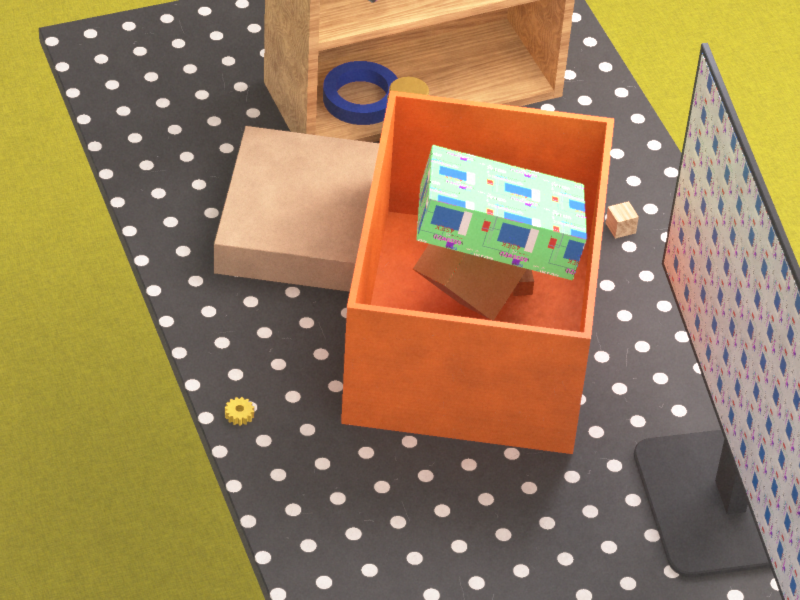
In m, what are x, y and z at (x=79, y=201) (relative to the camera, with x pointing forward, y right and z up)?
(4.593, -0.587, 0.180)

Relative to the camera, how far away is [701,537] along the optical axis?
3.12 m

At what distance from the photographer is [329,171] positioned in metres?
3.46

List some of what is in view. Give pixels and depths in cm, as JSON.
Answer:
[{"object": "cube", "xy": [622, 219], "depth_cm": 346.6}, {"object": "gear", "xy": [241, 407], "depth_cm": 323.1}]

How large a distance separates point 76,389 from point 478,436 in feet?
4.11

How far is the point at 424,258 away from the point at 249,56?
0.56 m

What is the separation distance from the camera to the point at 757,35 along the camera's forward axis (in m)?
5.01

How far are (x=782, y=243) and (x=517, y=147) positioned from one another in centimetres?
66.1

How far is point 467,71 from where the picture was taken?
3.69m

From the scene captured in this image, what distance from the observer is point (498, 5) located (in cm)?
349.6

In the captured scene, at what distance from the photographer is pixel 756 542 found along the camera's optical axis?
3.12 m

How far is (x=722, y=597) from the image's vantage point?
307.0 centimetres

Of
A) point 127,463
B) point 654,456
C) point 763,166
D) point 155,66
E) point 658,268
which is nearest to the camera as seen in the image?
point 654,456

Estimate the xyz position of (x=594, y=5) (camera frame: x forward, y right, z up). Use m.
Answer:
(5.045, 0.391, 0.592)

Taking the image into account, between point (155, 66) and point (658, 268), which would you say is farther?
point (155, 66)

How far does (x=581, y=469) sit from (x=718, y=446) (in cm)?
18.2

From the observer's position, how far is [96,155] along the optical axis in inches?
139.66

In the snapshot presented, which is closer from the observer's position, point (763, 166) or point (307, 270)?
point (307, 270)
